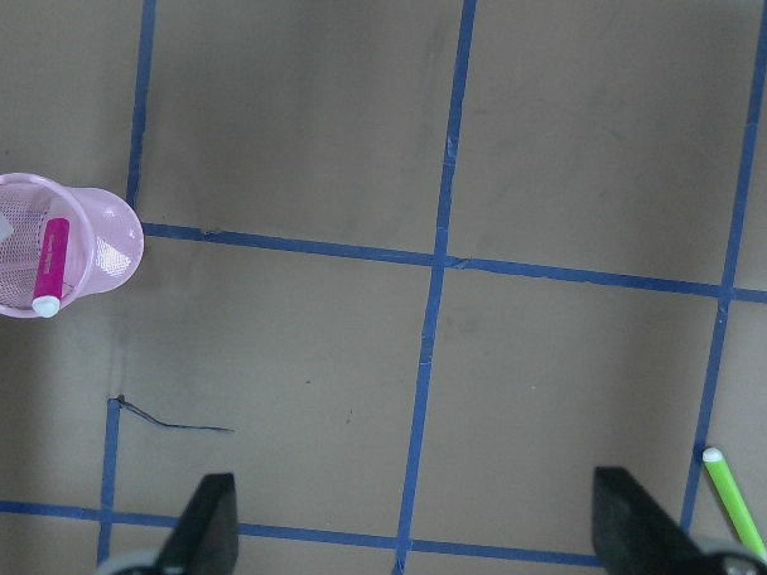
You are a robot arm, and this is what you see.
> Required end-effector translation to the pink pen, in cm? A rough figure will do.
Left by 22 cm, up by 4 cm, forward by 22 cm.
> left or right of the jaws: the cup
Left.
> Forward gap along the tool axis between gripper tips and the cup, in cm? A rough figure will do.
Approx. 23 cm.
